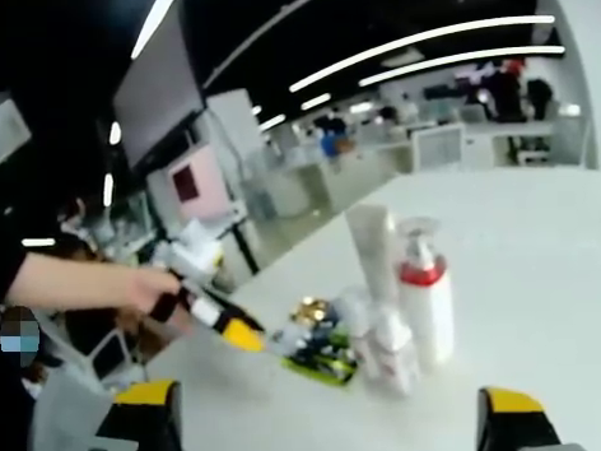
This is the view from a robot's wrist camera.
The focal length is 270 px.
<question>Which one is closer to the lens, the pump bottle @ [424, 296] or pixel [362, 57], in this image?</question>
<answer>pump bottle @ [424, 296]</answer>
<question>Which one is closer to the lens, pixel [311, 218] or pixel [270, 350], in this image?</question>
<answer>pixel [270, 350]</answer>
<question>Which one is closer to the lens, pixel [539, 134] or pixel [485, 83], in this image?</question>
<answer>pixel [539, 134]</answer>
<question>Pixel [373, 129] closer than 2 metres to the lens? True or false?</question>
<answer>false</answer>
